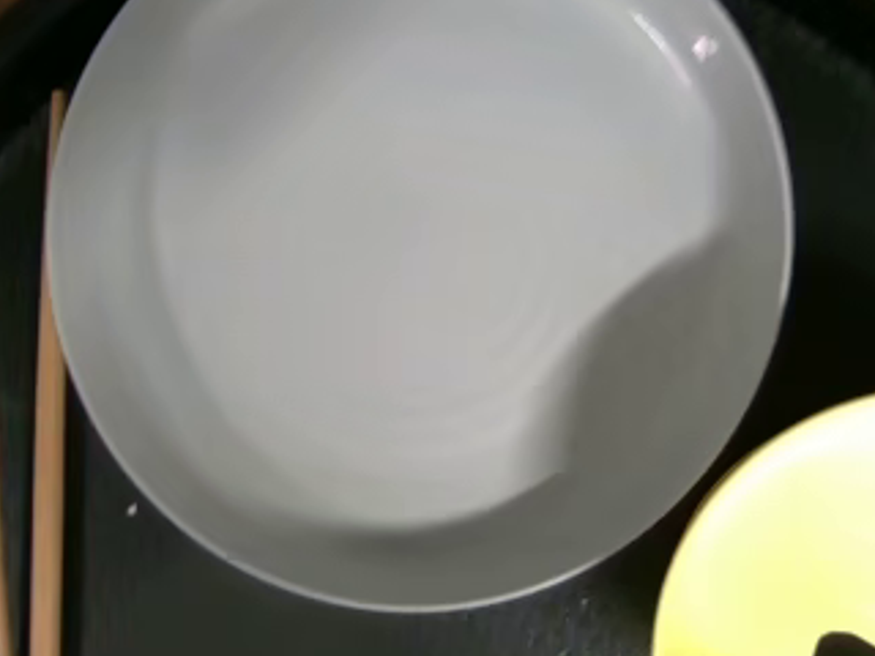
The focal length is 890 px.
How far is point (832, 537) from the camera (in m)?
0.228
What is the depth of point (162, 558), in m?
0.254
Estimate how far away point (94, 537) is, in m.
0.257
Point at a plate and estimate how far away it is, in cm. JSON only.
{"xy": [422, 189], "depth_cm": 23.9}
